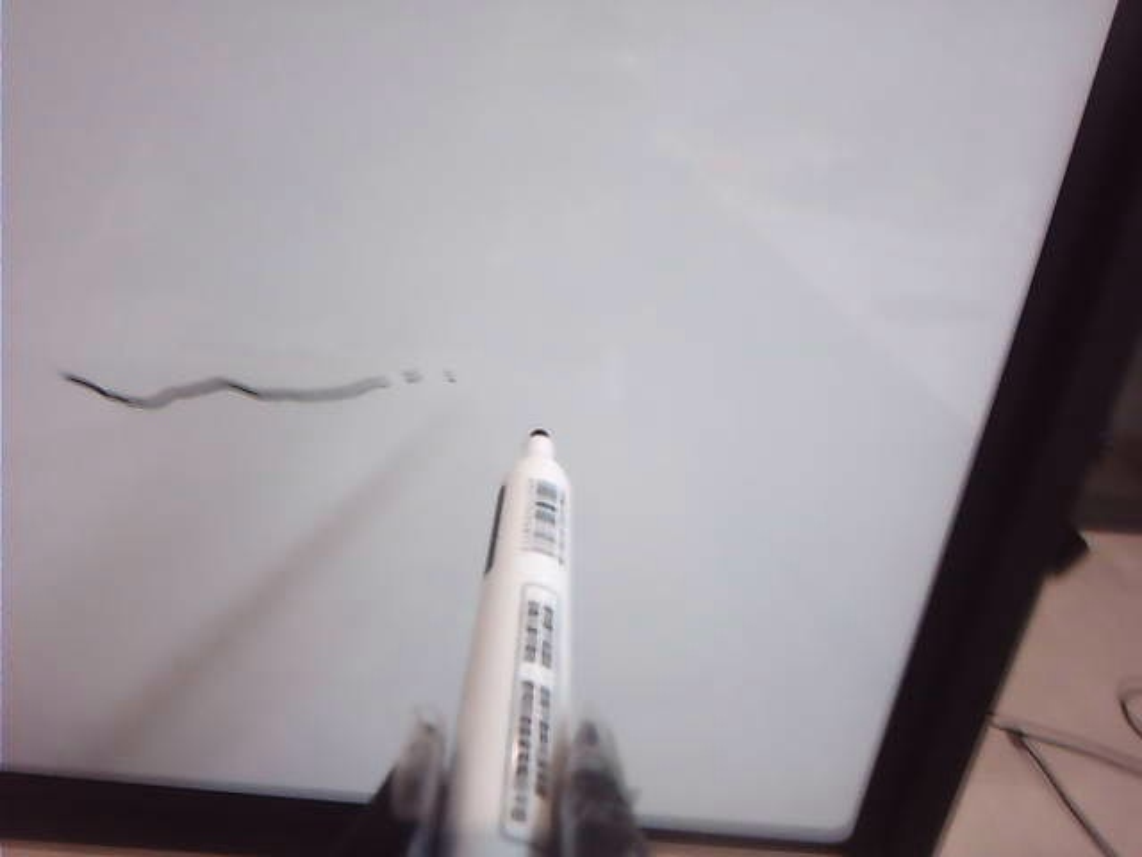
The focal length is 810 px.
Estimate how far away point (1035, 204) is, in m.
0.276
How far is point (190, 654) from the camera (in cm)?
35.7
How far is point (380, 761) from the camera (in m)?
0.377
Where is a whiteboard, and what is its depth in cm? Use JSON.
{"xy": [625, 216], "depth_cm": 28.0}
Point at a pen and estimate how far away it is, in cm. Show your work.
Position in the image: (516, 645)
Edges: (473, 637), (570, 652)
Size in pixels = sqrt((570 - 473)^2 + (652 - 637)^2) = 98 px
Real size ≈ 1.3 cm
Distance from the camera = focal length * real size / size in pixels = 810 * 1.3 / 98 = 10.7 cm
